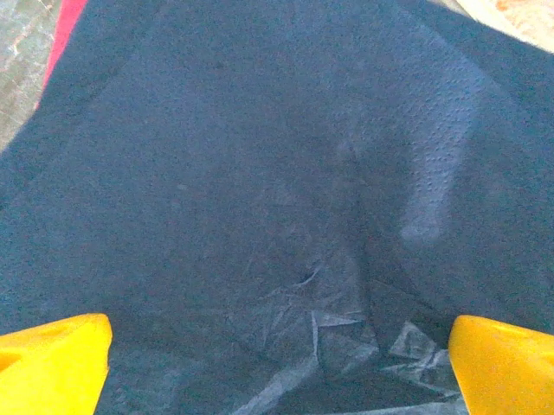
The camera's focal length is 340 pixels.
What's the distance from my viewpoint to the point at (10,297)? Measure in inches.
~3.8 inches.
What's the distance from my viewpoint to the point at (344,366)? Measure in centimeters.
~9.3 centimeters.
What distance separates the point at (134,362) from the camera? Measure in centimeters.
~9.6 centimeters.
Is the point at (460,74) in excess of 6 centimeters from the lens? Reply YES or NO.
YES.
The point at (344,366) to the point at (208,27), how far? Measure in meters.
~0.106 meters.
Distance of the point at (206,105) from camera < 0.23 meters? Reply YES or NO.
YES.
